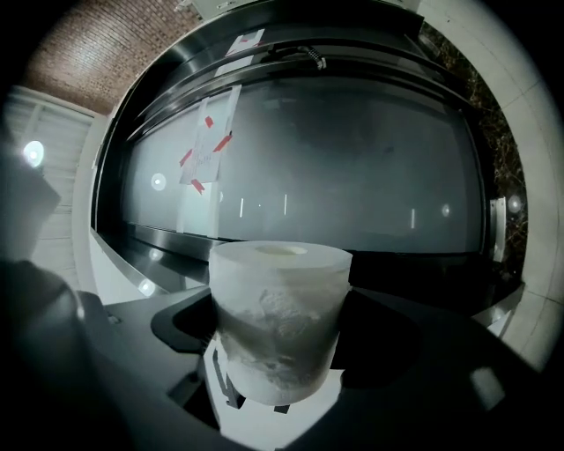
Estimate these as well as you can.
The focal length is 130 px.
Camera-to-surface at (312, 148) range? about 38.2 cm
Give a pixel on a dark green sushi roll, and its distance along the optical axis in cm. This photo doesn't show any dark green sushi roll.
